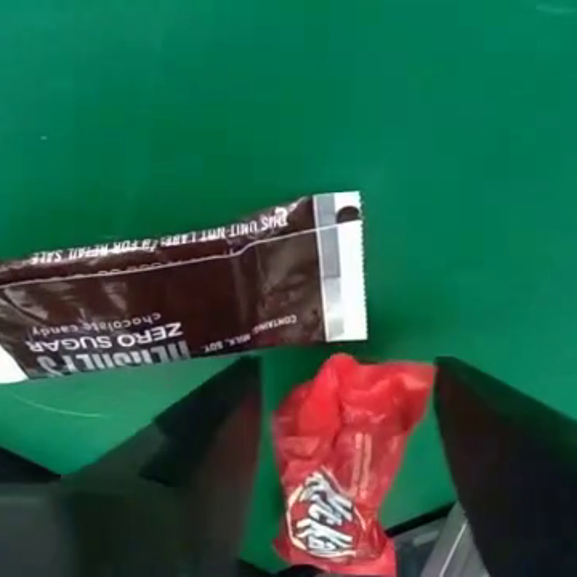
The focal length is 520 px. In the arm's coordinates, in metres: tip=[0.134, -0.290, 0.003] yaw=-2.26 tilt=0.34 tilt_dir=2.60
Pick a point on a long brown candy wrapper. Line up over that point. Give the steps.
Long brown candy wrapper: pixel (161, 289)
Going straight down, the gripper lands at: (355, 383)
Gap right in the image: about -0.037 m
Gap up in the image: about 0.025 m
Image right, in the arm's axes = (cos(yaw), sin(yaw)) = (cos(-2.26), sin(-2.26)) = (-0.636, -0.772)
Image up, in the arm's axes = (-sin(yaw), cos(yaw)) = (0.772, -0.636)
Move = gap right * image right + gap up * image up = -0.037 * (-0.636, -0.772) + 0.025 * (0.772, -0.636) = (0.043, 0.013) m
Target = tip + move = (0.134, -0.290) + (0.043, 0.013) = (0.177, -0.277) m
Length of the move = sqrt(0.043^2 + 0.013^2) = 0.045 m
Lined up before the move (within 0.02 m)? 0.045 >= 0.02, so no
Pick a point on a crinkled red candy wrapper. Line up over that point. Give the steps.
Crinkled red candy wrapper: pixel (343, 457)
Going straight down, the gripper lands at: (355, 383)
Gap right in the image: about -0.004 m
Gap up in the image: about -0.008 m
Image right, in the arm's axes = (cos(yaw), sin(yaw)) = (cos(-2.26), sin(-2.26)) = (-0.636, -0.772)
Image up, in the arm's axes = (-sin(yaw), cos(yaw)) = (0.772, -0.636)
Move = gap right * image right + gap up * image up = -0.004 * (-0.636, -0.772) + (-0.008) * (0.772, -0.636) = (-0.004, 0.008) m
Target = tip + move = (0.134, -0.290) + (-0.004, 0.008) = (0.130, -0.282) m
Length of the move = sqrt((-0.004)^2 + 0.008^2) = 0.009 m
Lined up before the move (within 0.02 m)? 0.009 < 0.02, so yes
